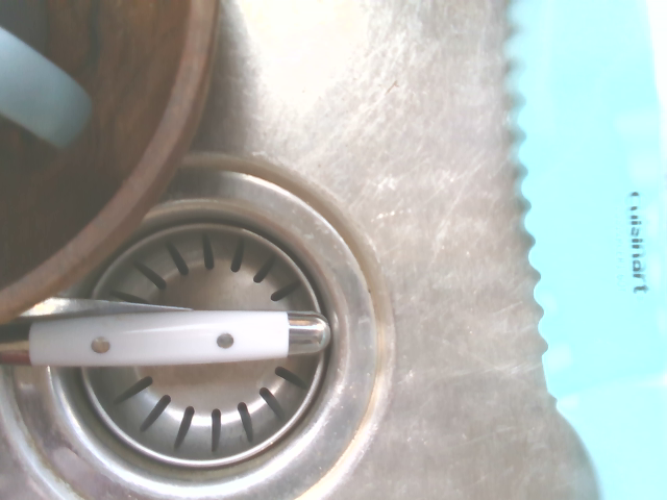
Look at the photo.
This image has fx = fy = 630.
Tell me the distance from the camera to pixel (383, 49).
[A] 34.9 cm
[B] 20.2 cm

[B] 20.2 cm

Tell me the distance from the camera to pixel (396, 49).
[A] 38.0 cm
[B] 20.2 cm

[B] 20.2 cm

Tell me the distance from the camera to pixel (442, 377).
[A] 12.7 cm
[B] 20.2 cm

[B] 20.2 cm

